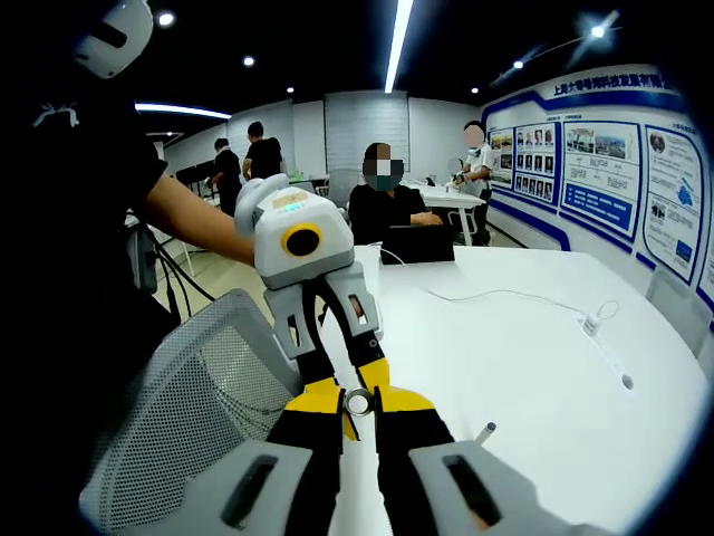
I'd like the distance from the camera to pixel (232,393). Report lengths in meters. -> 0.231 meters
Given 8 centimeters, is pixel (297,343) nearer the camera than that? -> Nope
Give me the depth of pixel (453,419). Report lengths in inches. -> 9.6 inches
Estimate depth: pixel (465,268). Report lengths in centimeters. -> 63.7 centimeters
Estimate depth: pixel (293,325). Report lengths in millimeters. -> 177 millimeters
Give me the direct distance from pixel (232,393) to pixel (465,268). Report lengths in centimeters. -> 63.8 centimeters
